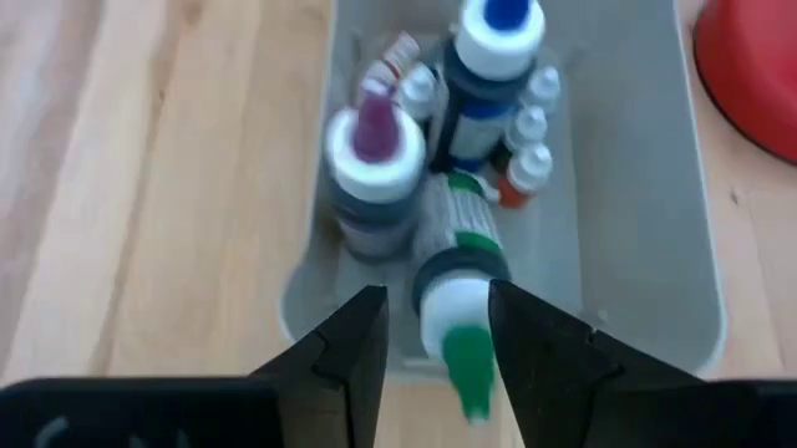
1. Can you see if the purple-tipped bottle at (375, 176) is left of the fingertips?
Yes
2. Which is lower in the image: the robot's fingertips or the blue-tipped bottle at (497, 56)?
The robot's fingertips
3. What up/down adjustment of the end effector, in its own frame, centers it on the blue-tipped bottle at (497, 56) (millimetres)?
61 millimetres up
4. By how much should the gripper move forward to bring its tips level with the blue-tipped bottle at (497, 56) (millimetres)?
46 millimetres
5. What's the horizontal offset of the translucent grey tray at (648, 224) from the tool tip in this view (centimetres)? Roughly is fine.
9 centimetres to the right
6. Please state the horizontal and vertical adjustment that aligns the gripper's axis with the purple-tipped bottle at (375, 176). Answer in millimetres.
18 millimetres to the left; 28 millimetres up
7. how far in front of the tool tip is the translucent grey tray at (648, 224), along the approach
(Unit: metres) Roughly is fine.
0.06 metres
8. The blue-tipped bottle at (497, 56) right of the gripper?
Yes
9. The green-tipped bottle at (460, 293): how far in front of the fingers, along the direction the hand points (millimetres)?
8 millimetres
